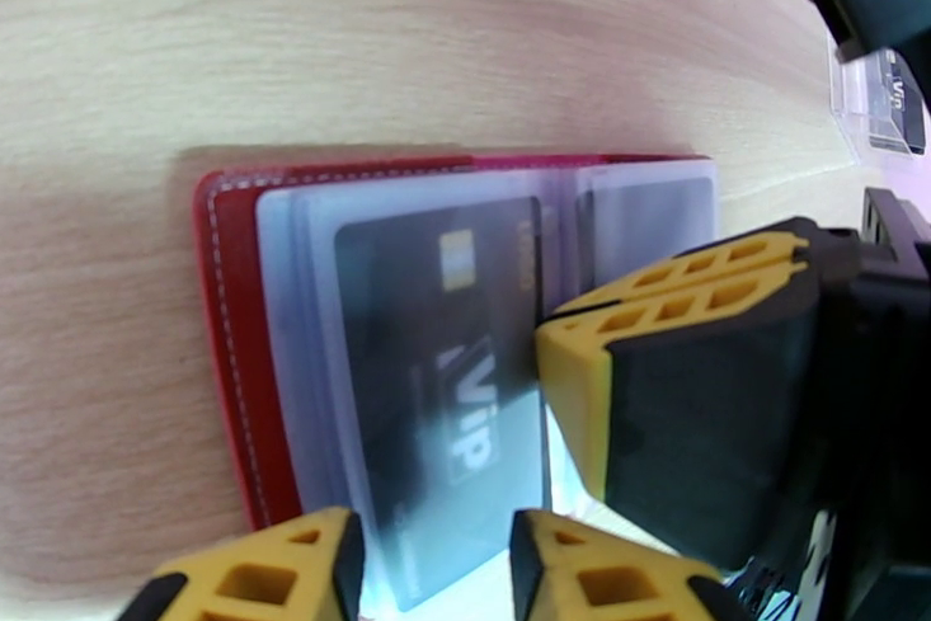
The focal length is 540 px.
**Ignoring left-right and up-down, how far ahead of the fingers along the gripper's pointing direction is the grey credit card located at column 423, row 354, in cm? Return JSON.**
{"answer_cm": 2.5}

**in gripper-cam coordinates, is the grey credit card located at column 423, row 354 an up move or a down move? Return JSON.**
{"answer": "up"}

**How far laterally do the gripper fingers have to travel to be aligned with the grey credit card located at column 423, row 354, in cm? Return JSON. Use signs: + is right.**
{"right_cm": -0.3}

